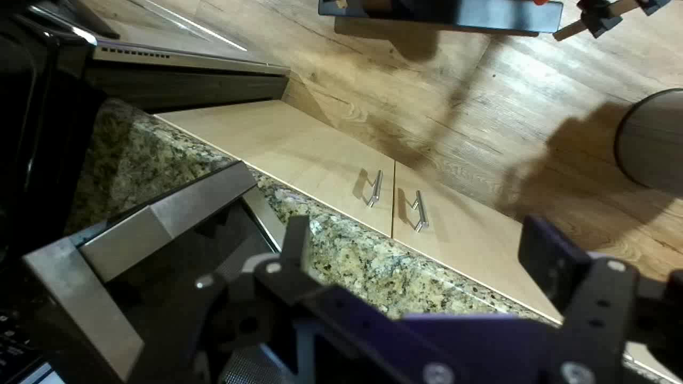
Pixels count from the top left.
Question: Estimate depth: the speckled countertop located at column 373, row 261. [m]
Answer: 0.477 m.

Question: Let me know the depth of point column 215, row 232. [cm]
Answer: Roughly 35.0 cm from the viewpoint.

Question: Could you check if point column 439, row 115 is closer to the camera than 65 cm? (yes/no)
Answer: no

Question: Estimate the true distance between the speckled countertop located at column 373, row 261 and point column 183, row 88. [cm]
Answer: About 45.3 cm.

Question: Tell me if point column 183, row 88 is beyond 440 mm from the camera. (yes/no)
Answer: yes

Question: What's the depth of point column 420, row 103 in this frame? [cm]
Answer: 126.1 cm.

